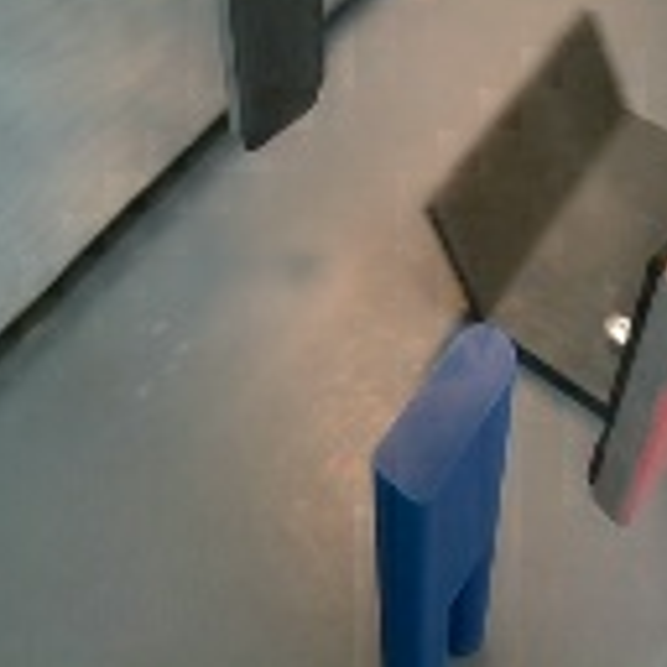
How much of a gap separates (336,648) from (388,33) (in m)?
0.25

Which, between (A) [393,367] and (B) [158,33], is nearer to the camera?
(A) [393,367]

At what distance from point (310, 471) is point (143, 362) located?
78 millimetres

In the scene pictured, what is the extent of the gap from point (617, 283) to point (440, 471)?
17.6 centimetres

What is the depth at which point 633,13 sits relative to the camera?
0.42 metres

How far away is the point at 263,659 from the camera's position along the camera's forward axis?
25.5 cm

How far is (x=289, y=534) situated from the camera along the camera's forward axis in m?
0.28

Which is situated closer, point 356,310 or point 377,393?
point 377,393

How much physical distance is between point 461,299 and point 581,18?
109mm

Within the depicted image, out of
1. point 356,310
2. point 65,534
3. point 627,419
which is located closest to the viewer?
point 627,419

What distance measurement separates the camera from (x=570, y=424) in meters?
0.29

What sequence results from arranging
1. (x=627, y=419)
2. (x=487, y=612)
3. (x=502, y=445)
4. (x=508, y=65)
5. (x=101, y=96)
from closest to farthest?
(x=627, y=419), (x=502, y=445), (x=487, y=612), (x=101, y=96), (x=508, y=65)

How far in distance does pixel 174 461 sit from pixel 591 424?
151mm

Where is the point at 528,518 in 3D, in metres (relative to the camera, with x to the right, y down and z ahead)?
(0.067, 0.047, 0.273)

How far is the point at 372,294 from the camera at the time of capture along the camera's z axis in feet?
1.09

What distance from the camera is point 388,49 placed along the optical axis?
41.5 cm

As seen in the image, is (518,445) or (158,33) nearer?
(518,445)

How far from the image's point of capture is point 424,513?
165mm

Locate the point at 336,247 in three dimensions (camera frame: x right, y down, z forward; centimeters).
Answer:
(0.2, -2.6, 34.7)

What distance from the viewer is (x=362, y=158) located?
37.5 centimetres

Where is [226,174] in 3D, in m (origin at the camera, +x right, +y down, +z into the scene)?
(-0.047, -0.053, 0.376)

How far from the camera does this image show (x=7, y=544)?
0.934 feet

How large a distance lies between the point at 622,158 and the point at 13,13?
25.6 centimetres
